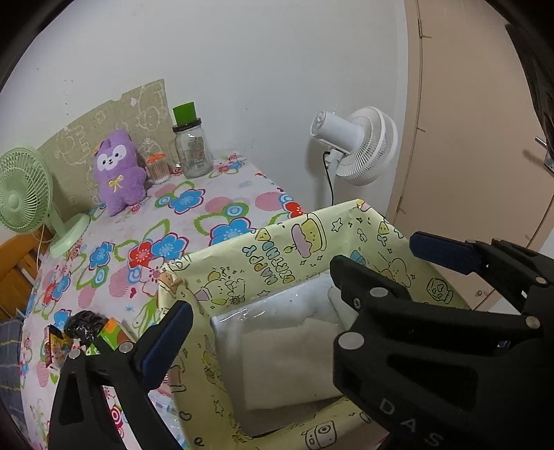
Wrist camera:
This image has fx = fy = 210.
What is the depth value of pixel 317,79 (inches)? 22.7 inches.
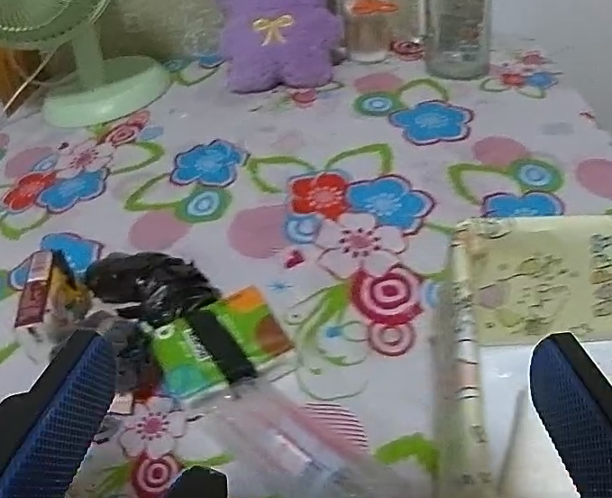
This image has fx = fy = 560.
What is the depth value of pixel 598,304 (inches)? 10.5 inches.
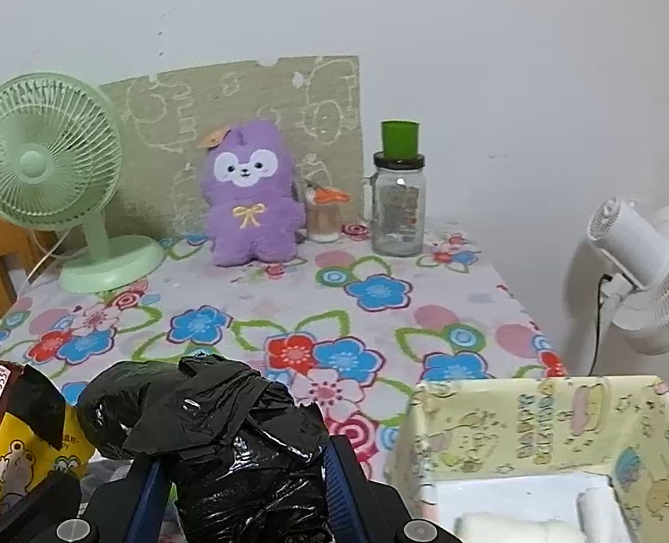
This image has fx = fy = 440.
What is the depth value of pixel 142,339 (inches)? 17.9 inches.
